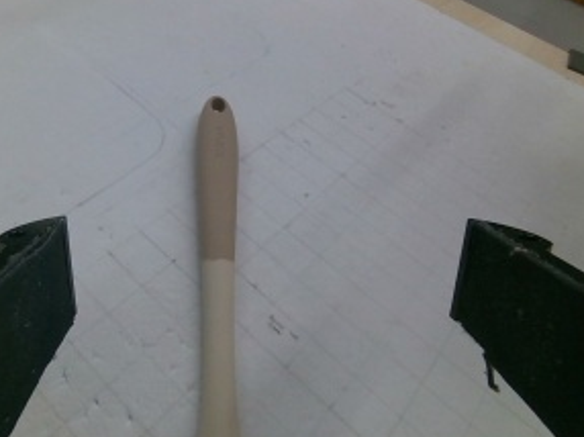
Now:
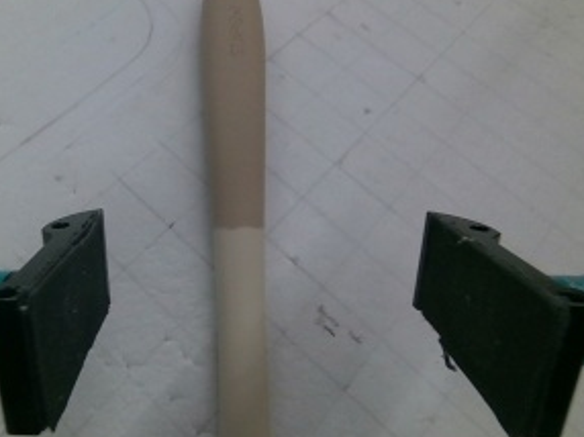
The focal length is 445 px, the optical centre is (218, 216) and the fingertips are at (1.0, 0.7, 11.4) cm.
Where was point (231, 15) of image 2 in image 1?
[216, 131]
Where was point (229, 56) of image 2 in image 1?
[214, 156]
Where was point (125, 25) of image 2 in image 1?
[146, 135]
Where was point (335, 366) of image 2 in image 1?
[280, 352]
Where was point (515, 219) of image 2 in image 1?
[404, 267]
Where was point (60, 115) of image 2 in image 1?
[102, 189]
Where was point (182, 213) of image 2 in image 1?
[181, 253]
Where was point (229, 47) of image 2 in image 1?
[215, 151]
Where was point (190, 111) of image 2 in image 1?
[188, 190]
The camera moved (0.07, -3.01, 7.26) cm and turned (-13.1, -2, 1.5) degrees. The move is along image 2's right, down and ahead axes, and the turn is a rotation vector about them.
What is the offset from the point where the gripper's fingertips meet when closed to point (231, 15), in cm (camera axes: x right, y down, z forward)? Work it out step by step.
Same point in image 1: (216, 131)
Lens distortion: small
With the camera's turn undone = (216, 131) rotated by (13.1, 2, -1.5) degrees = (228, 18)
Disparity in x = 228 − 231 = -3 px, too small to triangulate
Estimated depth ≈ 15.9 cm
Right of the camera = (x − centre x) × depth / focal length = (231 − 218) × 15.9 / 445 = 0.5 cm
Down from the camera = (y − centre y) × depth / focal length = (15 − 216) × 15.9 / 445 = -7.2 cm
Offset = (right, down, depth) − fingertips = (0.5, -7.2, 15.9) − (1.0, 0.7, 11.4) = (-0.5, -7.9, 4.5) cm
If I closed now, would that point be between the fingertips? no
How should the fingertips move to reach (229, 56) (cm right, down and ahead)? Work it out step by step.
Same point in image 1: (214, 156)
Lens distortion: small
With the camera's turn undone = (214, 156) rotated by (13.1, 2, -1.5) degrees = (227, 47)
Disparity in y = 47 − 56 = -9 px, too small to triangulate
Estimated depth ≈ 15.2 cm
Right of the camera = (x − centre x) × depth / focal length = (229 − 218) × 15.2 / 445 = 0.4 cm
Down from the camera = (y − centre y) × depth / focal length = (56 − 216) × 15.2 / 445 = -5.5 cm
Offset = (right, down, depth) − fingertips = (0.4, -5.5, 15.2) − (1.0, 0.7, 11.4) = (-0.6, -6.2, 3.8) cm
If I closed now, would that point be between the fingertips? no
